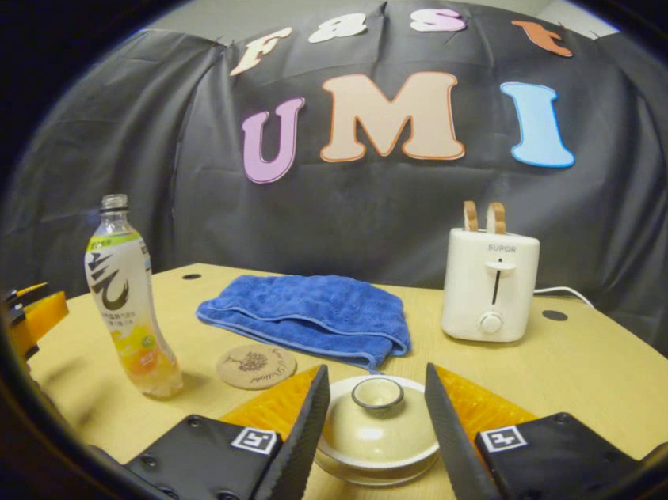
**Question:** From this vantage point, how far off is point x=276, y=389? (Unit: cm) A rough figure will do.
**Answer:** That's 11 centimeters.

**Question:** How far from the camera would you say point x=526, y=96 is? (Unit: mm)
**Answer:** The camera is 430 millimeters from point x=526, y=96.

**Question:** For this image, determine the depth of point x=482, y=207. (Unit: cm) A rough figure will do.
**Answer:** Approximately 56 centimeters.

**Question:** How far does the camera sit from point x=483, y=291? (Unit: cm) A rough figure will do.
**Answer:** I'd say 31 centimeters.

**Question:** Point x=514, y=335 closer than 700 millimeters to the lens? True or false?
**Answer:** true

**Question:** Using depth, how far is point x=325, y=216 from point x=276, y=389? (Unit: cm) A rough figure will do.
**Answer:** Somewhere around 64 centimeters.

